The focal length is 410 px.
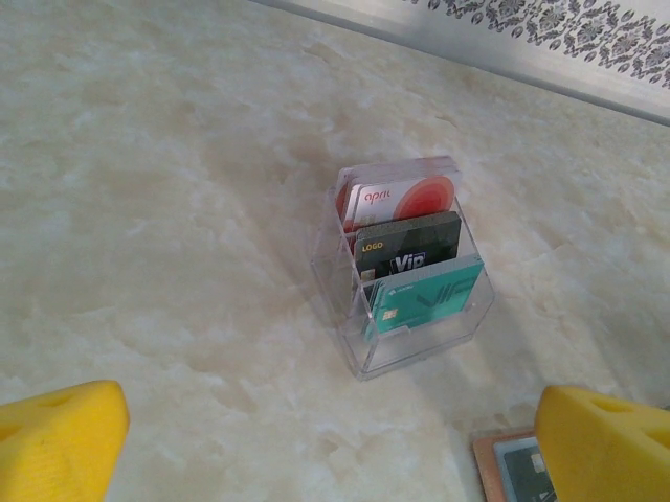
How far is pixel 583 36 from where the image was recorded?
521 millimetres

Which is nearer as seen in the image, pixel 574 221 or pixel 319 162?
pixel 319 162

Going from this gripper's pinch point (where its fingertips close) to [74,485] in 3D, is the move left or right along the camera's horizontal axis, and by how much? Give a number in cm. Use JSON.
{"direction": "left", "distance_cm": 4.9}

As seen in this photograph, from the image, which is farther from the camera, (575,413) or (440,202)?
(440,202)

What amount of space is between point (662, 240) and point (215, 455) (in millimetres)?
523

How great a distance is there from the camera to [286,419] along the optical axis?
25.4 cm

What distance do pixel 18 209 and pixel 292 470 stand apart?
240mm

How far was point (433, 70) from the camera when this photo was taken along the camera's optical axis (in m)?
0.491

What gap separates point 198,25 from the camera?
1.319ft

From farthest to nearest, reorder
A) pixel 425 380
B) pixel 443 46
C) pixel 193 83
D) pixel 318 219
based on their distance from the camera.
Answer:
pixel 443 46 → pixel 193 83 → pixel 318 219 → pixel 425 380

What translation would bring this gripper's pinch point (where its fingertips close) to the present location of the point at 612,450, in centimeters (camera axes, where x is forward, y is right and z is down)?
(-2.3, 4.9, 0.0)

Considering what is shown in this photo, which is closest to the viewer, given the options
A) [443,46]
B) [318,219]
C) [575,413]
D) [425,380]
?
[575,413]

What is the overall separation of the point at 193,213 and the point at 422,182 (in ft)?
0.542

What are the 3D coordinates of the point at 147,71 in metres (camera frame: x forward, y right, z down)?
(0.354, -0.157, -0.159)

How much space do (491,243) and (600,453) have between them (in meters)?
0.327

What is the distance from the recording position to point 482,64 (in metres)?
0.544

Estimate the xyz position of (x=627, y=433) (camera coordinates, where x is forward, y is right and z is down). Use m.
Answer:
(0.069, 0.050, 0.030)

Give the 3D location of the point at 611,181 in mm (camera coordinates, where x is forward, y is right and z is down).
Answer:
(494, 344, -89)

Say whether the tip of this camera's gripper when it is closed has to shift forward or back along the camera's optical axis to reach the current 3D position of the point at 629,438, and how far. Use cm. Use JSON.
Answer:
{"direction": "back", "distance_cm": 2.7}

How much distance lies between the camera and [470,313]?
33.2cm

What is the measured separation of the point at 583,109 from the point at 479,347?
43.0 centimetres

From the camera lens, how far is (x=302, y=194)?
341mm

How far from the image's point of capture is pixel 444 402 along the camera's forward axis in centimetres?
29.1

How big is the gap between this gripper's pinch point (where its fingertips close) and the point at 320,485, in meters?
0.180

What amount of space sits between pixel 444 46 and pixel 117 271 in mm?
478

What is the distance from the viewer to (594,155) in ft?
1.674

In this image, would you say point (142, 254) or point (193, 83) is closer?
point (142, 254)
